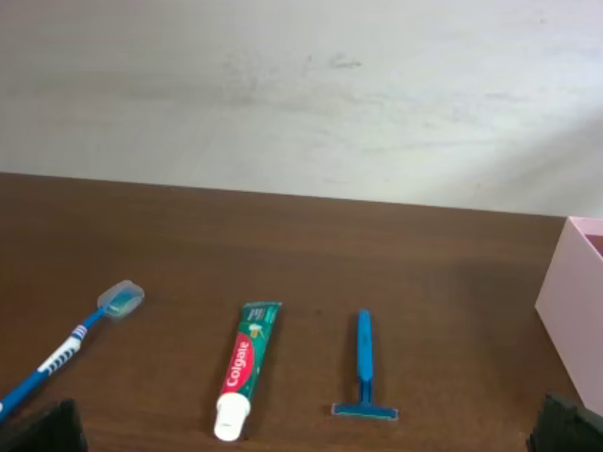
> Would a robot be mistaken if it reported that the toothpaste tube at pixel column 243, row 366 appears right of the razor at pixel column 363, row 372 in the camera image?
Yes
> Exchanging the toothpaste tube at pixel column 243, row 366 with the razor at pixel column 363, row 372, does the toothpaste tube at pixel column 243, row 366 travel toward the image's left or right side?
Right
